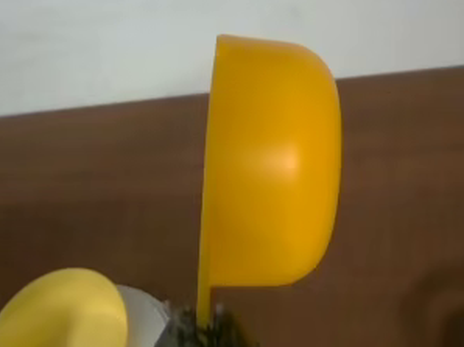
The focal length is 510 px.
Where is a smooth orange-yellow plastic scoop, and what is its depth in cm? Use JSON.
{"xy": [273, 126], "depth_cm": 9.9}
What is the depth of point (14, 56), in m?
0.618
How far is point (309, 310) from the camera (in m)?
0.412
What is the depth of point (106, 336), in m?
0.400
